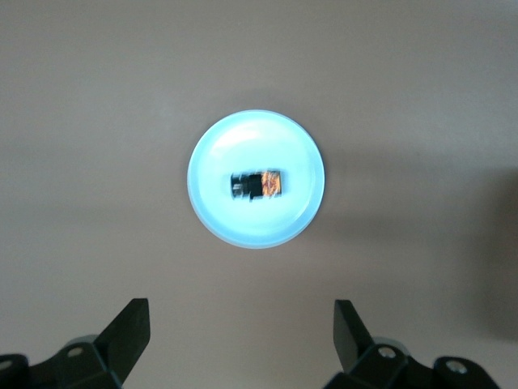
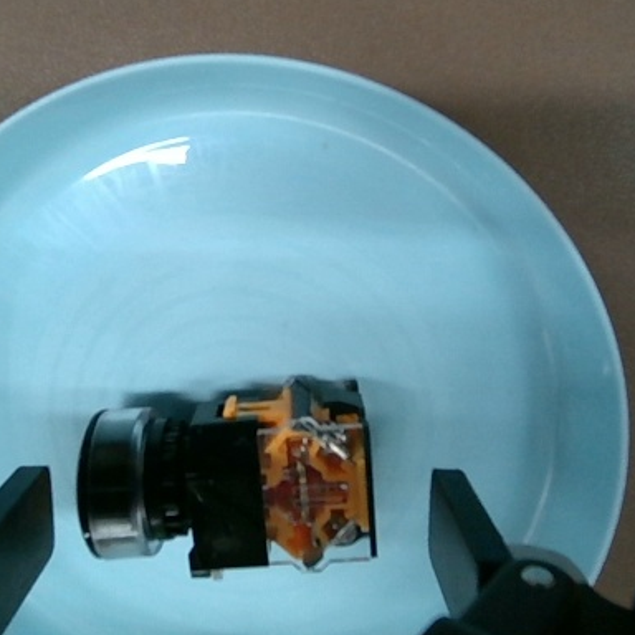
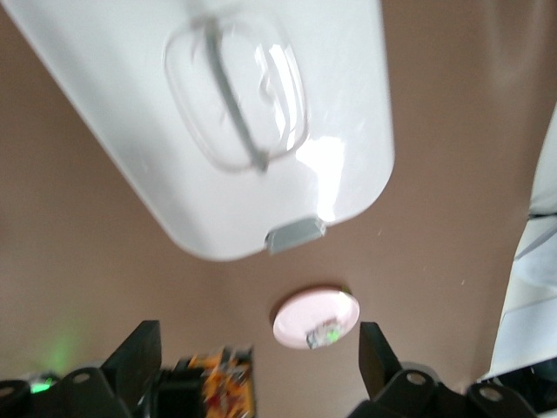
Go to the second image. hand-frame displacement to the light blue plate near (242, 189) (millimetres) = right 1 / up 80 / back 2
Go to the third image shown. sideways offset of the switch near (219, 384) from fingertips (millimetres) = left 24
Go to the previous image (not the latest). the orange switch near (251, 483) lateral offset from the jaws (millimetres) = right 4
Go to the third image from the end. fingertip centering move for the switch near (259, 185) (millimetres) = right 7 / up 57
